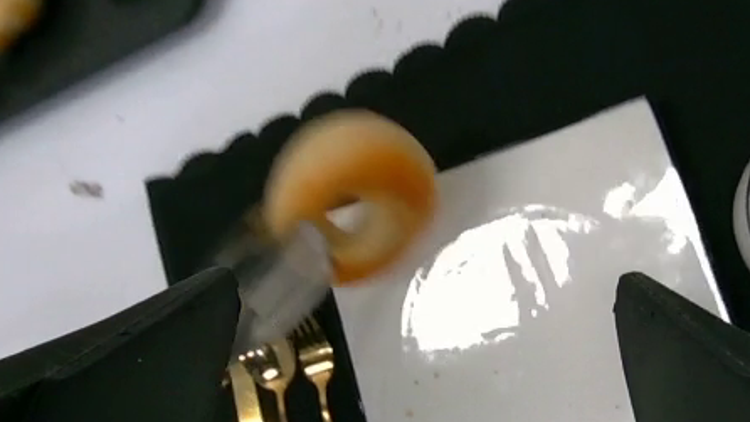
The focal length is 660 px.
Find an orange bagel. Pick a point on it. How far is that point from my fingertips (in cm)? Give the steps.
Where the fingertips would meet: pixel (422, 287), depth ~ 14.9 cm
Orange bagel: pixel (345, 157), depth ~ 31.3 cm
Ahead = object depth - fingertip depth = 31.3 - 14.9 = 16.4 cm
Right of the fingertips ~ -4.3 cm
Down from the fingertips ~ -4.0 cm
Total distance = sqrt(ahead**2 + right**2 + down**2) = sqrt(16.4**2 + (-4.3)**2 + (-4.0)**2) = 17.4 cm
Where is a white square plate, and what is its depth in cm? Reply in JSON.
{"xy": [485, 342], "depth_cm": 37.9}
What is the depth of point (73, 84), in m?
0.506
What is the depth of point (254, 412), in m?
0.420
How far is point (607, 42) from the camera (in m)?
0.390
